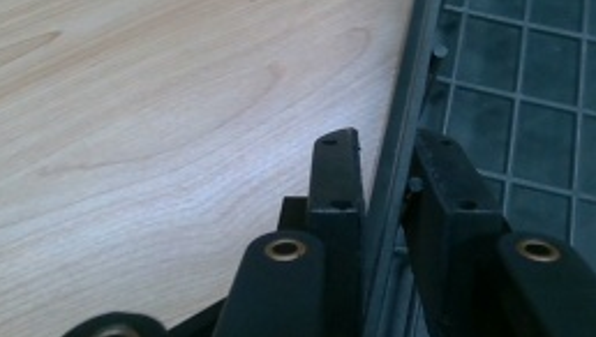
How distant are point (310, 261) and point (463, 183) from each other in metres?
0.03

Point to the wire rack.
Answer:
(548,75)

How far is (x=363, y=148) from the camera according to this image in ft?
0.64

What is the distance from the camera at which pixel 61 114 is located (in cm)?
20.3

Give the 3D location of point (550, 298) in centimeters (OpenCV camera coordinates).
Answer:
(3.1, 1.6, 6.0)

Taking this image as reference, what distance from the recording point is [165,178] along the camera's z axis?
0.19m

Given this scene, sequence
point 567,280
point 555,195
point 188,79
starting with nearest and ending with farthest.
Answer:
point 567,280
point 555,195
point 188,79

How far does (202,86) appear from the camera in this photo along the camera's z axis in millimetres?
205

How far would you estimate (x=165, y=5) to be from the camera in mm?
218

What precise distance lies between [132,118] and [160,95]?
0.046 feet

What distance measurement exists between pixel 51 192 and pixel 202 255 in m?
0.06

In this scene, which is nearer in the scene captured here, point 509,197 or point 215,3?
point 509,197

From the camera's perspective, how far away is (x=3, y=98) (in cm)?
20.6

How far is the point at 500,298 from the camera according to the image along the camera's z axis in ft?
0.23

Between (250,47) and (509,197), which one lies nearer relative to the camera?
(509,197)

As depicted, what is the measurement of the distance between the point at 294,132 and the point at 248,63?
0.120ft

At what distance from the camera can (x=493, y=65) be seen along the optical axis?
197 mm

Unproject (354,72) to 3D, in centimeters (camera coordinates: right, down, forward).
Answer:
(2.3, -4.0, 20.4)
